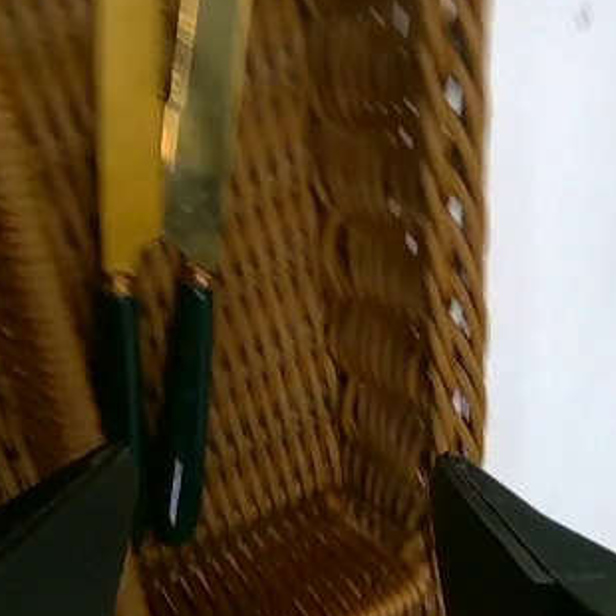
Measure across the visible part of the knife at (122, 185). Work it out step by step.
Physical span: about 1.5 cm
Edges: (98, 185), (162, 185)
Span in pixels = 162 - 98 = 64 px
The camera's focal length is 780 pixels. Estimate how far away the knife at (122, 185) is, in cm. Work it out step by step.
Depth = focal length * physical span / span in pixels = 780 * 1.5 / 64 = 18.3 cm
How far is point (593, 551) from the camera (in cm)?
9.4
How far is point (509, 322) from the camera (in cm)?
29.6
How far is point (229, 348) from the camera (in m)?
0.23
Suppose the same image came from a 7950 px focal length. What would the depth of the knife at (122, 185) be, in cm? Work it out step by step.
Depth = focal length * physical span / span in pixels = 7950 * 1.5 / 64 = 186.3 cm
